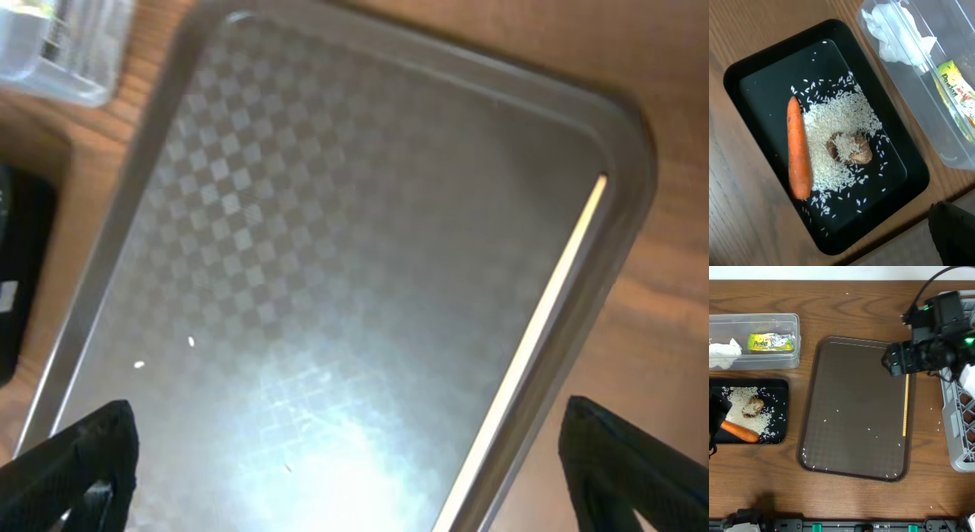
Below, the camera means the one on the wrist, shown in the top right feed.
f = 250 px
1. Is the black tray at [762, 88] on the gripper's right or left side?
Left.
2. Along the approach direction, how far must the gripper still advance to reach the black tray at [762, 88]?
Around 26.7 centimeters.
